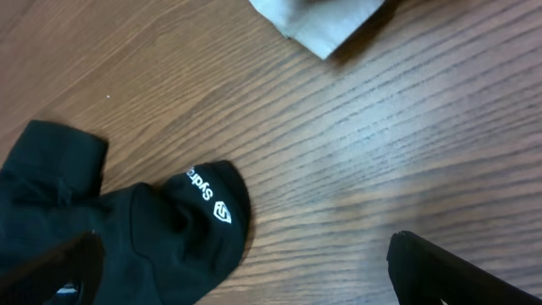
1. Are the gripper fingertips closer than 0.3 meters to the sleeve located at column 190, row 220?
yes
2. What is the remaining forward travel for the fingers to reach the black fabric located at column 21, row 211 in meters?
0.192
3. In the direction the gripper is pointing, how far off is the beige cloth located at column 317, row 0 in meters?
0.133
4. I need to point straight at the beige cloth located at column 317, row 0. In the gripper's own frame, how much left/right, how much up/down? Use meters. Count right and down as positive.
[+0.044, -0.068]
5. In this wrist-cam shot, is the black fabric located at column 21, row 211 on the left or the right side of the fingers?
left
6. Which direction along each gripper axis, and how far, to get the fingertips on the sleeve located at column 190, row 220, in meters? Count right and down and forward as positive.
[-0.047, +0.100, +0.130]
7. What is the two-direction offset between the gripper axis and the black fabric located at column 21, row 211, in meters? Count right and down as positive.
[-0.247, +0.143]
